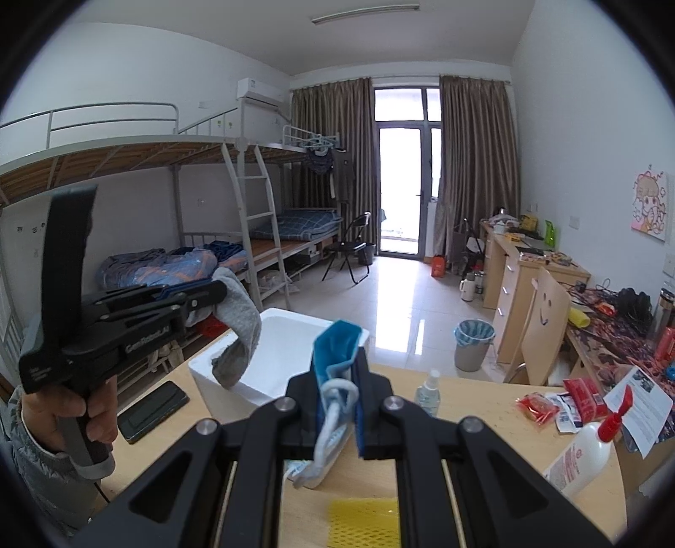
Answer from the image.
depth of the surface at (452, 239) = 2.91 m.
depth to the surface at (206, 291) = 0.19 m.
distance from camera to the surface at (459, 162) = 2.81 m.
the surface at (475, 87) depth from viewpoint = 2.30 m.
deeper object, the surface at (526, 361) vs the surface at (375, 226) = The surface at (375, 226).
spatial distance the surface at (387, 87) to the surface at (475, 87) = 1.29 m.
